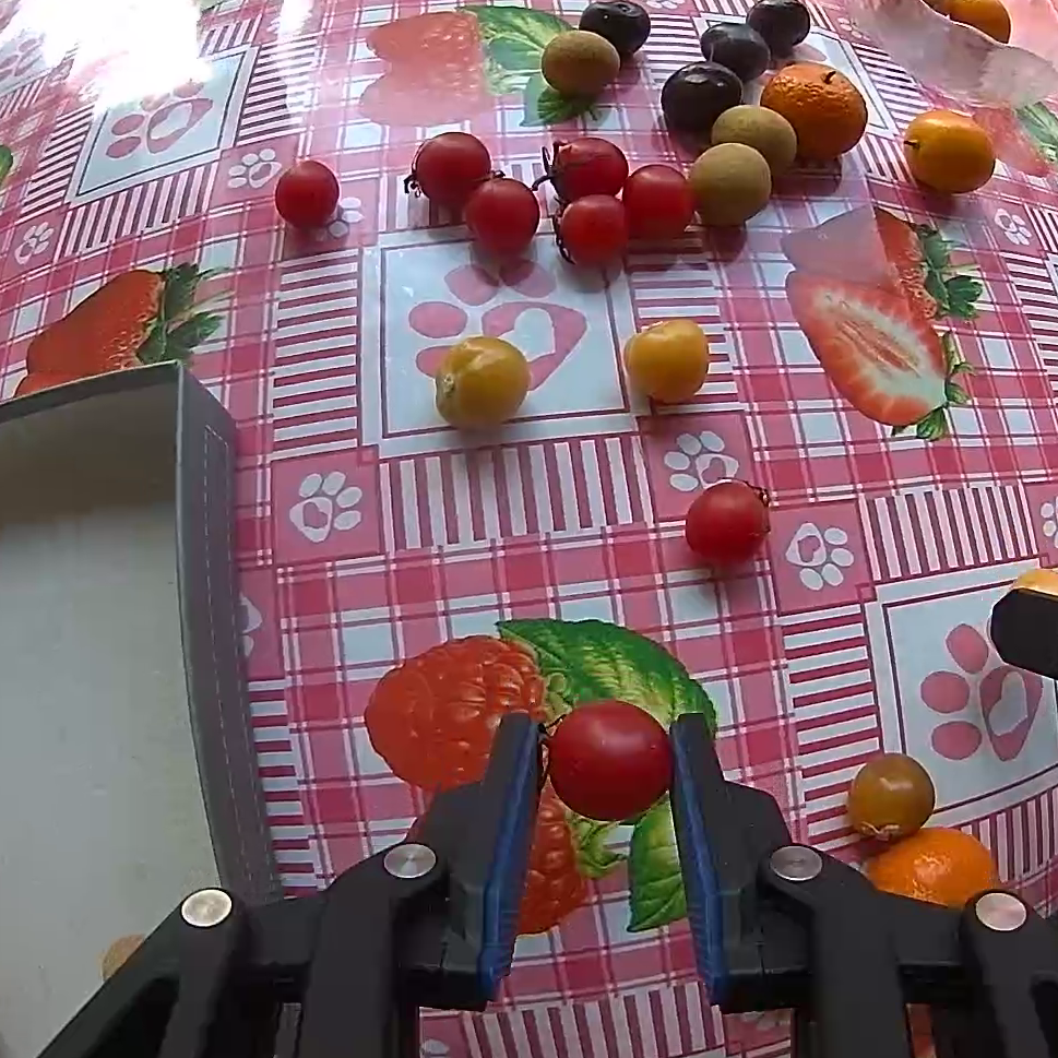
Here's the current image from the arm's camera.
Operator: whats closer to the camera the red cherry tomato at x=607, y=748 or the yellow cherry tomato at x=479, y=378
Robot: the red cherry tomato
